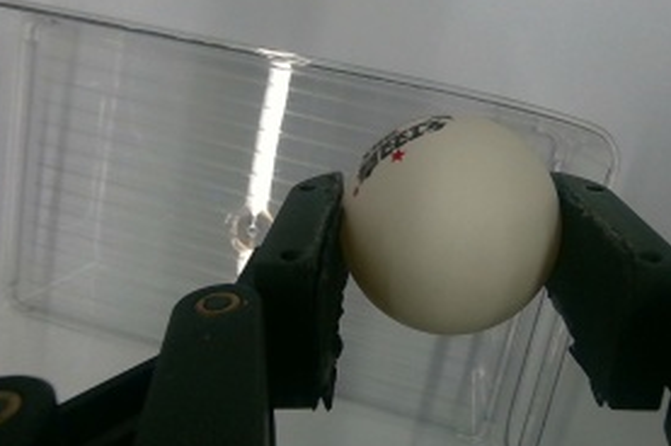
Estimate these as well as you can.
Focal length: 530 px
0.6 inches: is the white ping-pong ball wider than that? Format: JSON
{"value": true}
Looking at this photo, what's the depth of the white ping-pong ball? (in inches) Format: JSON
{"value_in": 3.2}
